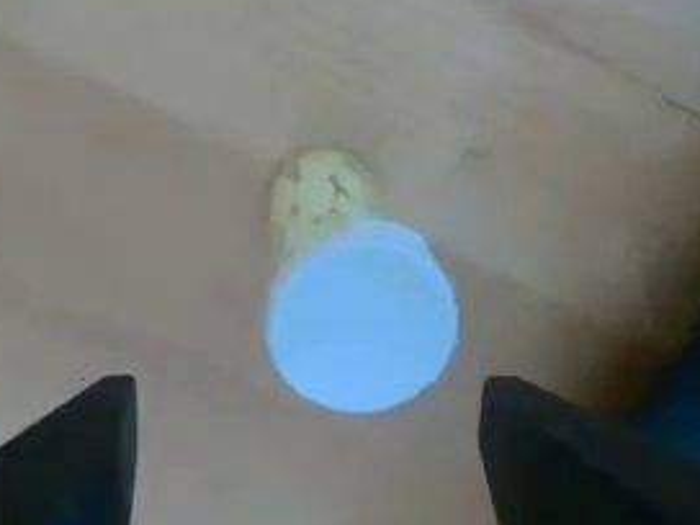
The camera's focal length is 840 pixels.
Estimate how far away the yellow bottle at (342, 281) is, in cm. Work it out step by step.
Actual size ≈ 2.4 cm
Edge pixels: (271, 281), (449, 281)
Apparent size = 449 - 271 = 178 px
Depth = focal length × actual size / apparent size = 840 × 2.4 / 178 = 11.3 cm
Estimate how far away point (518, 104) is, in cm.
16.5
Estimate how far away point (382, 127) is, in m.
0.17
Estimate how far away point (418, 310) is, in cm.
11.3
